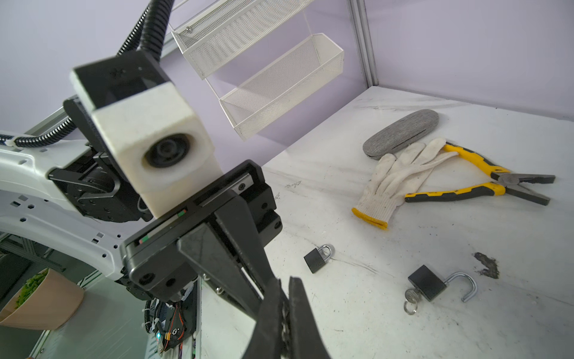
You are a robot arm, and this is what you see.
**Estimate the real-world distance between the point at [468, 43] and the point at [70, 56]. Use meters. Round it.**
roughly 0.86 meters

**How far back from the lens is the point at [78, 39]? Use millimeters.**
About 443 millimeters from the camera.

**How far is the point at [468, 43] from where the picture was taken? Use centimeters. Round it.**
The depth is 42 centimeters.

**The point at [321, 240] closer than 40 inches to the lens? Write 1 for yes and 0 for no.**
1

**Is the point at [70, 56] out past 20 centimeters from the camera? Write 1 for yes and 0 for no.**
1

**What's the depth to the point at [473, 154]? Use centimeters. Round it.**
The camera is 34 centimeters from the point at [473, 154].

